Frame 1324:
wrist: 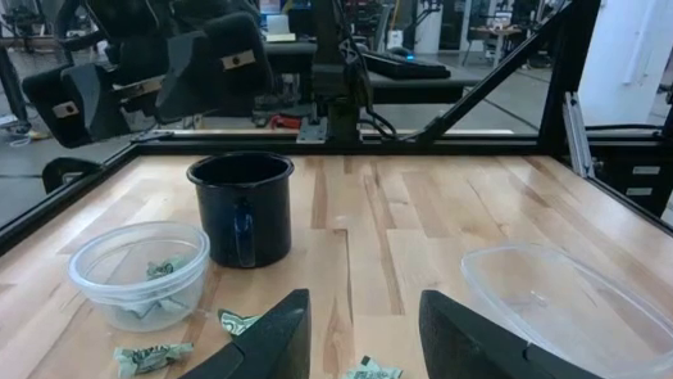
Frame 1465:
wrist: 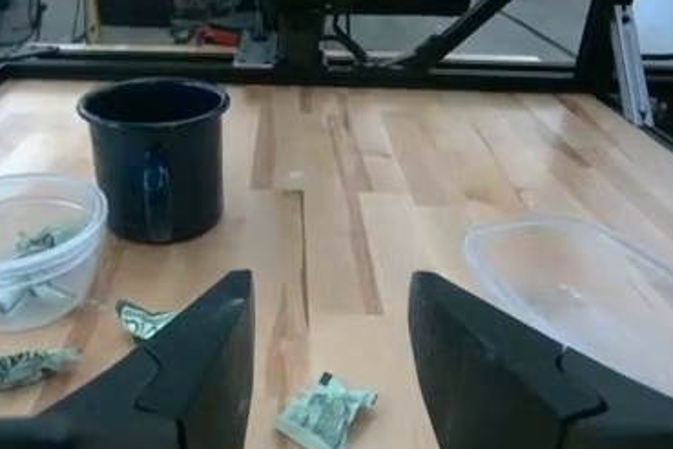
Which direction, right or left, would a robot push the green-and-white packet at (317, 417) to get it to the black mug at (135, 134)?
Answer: left
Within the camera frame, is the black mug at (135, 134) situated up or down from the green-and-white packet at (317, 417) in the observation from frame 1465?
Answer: up
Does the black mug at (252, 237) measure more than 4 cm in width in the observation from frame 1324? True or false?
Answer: true
